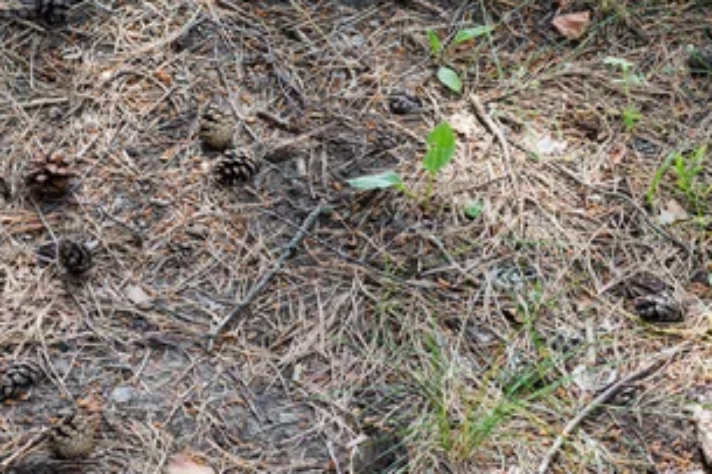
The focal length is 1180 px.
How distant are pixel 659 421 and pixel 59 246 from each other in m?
1.39

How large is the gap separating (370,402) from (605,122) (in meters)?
1.10

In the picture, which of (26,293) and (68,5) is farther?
(68,5)

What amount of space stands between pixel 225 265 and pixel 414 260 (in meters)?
0.45

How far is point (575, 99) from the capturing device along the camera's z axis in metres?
3.20

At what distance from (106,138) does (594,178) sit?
4.08ft

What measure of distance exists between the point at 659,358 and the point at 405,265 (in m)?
0.61

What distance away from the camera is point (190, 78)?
10.3 ft

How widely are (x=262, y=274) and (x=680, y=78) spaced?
132 cm

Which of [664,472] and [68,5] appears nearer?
[664,472]

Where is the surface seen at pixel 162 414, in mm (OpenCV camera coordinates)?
(-409, 374, 2476)

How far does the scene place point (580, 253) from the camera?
2.85 meters

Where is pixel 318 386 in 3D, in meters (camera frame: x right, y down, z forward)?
(-0.08, 0.32, 2.56)

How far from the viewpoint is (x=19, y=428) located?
7.94 feet

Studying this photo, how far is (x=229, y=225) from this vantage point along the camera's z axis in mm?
2853

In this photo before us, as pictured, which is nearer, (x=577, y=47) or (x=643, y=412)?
(x=643, y=412)

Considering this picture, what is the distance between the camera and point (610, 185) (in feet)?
9.87

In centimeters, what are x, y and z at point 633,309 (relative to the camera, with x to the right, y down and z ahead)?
(64, 17, 276)

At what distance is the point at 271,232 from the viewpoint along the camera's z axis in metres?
2.85

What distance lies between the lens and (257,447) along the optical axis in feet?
8.03

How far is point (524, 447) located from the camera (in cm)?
247
